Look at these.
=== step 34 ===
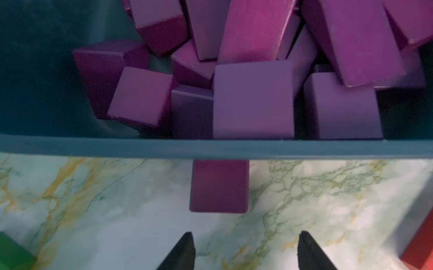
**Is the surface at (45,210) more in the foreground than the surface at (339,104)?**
No.

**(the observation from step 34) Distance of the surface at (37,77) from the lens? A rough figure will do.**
11 cm.

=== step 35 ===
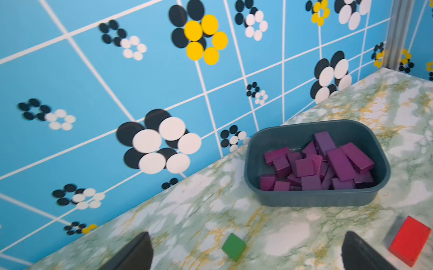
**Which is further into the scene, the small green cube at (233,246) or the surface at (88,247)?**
The surface at (88,247).

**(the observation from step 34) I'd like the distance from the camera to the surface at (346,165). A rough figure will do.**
12 cm.

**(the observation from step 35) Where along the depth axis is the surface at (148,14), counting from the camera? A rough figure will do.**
34 cm.

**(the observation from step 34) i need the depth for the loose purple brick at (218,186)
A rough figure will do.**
10 cm.

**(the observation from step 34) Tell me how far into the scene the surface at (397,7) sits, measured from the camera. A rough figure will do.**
9 cm.

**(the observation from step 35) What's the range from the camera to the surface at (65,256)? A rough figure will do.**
46 cm.

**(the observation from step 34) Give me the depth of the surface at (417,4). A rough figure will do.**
9 cm.

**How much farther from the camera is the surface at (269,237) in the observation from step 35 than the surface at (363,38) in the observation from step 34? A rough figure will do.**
25 cm.

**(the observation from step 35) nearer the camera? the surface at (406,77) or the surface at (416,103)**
The surface at (416,103).

